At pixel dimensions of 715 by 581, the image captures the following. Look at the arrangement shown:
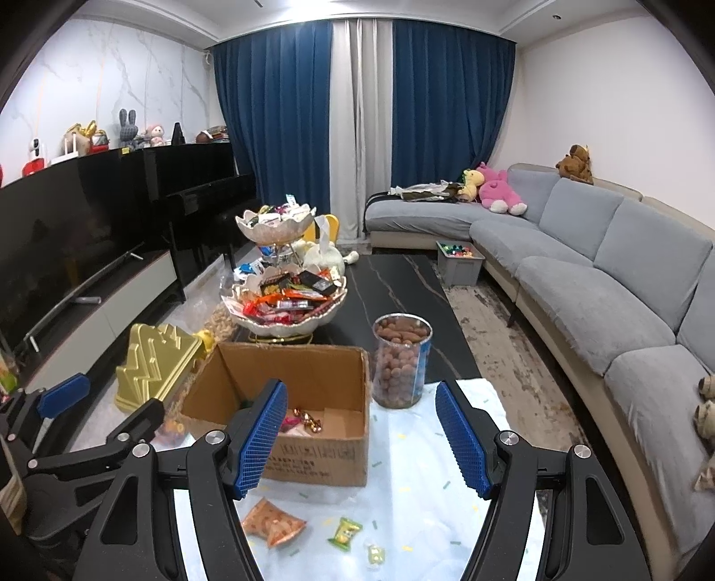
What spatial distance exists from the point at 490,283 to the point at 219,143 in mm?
2595

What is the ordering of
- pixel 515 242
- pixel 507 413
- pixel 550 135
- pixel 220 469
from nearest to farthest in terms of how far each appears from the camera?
pixel 220 469, pixel 507 413, pixel 515 242, pixel 550 135

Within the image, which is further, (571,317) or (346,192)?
(346,192)

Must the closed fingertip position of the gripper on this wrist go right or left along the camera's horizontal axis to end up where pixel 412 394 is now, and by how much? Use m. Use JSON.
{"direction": "right", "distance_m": 0.086}

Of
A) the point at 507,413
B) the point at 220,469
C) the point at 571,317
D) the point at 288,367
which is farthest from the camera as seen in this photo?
the point at 507,413

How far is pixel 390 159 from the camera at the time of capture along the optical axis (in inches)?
91.88

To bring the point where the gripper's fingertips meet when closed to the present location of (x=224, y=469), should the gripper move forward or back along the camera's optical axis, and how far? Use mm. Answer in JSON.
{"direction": "back", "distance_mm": 66}

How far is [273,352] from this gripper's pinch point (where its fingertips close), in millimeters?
285

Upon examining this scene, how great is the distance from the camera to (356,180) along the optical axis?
2361 mm

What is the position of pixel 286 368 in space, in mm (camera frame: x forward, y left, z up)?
(396, 113, -90)

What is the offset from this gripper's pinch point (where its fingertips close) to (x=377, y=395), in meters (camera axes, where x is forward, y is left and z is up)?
(0.334, -0.027, -0.116)

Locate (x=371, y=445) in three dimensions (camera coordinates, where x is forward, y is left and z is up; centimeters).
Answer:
(39.6, -1.5, -21.6)

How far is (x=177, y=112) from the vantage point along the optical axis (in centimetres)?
156.2

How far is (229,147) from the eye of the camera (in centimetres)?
216.4

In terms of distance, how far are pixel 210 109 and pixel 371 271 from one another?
2745 mm

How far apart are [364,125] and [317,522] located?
2687 millimetres

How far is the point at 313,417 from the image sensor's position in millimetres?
425

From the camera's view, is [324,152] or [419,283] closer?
[419,283]

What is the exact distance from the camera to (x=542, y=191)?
5.498 feet

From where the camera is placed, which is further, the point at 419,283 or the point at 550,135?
the point at 550,135

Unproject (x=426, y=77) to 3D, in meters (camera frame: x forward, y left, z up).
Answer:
(1.819, -0.601, 2.120)

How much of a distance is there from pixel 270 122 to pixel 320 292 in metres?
2.384

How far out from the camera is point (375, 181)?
2427 millimetres

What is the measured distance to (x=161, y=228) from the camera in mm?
1395

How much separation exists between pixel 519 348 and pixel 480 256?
686 millimetres

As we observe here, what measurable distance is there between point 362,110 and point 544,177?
1.676 metres

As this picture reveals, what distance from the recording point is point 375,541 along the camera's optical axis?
260 millimetres
